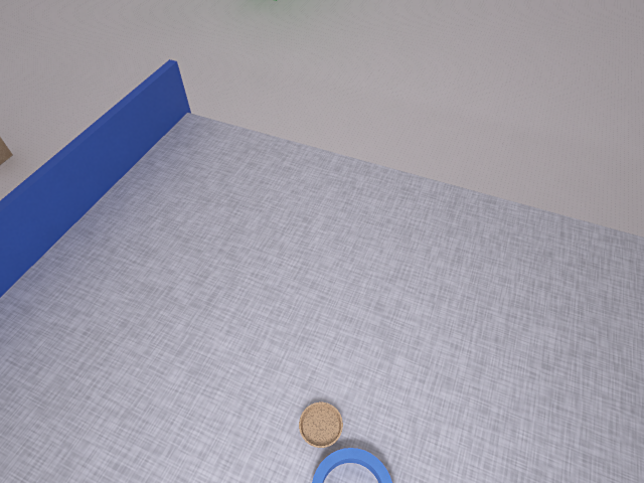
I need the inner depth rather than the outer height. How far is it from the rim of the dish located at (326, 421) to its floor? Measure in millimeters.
9
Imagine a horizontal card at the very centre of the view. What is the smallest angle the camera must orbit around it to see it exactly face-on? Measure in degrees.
39
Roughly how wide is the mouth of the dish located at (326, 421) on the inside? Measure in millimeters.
55
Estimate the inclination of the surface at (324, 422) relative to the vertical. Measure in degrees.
90
